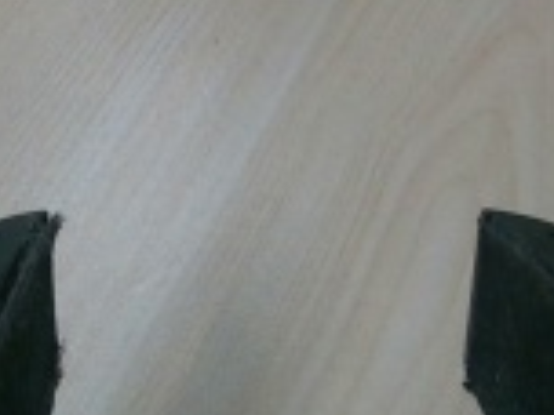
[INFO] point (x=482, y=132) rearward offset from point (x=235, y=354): 3 cm
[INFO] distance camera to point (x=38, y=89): 18 cm
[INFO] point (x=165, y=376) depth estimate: 16 cm
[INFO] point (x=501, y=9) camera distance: 22 cm
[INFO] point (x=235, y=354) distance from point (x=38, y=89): 8 cm
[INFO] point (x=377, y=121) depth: 19 cm
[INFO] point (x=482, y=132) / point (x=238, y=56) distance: 6 cm
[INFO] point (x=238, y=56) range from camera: 20 cm
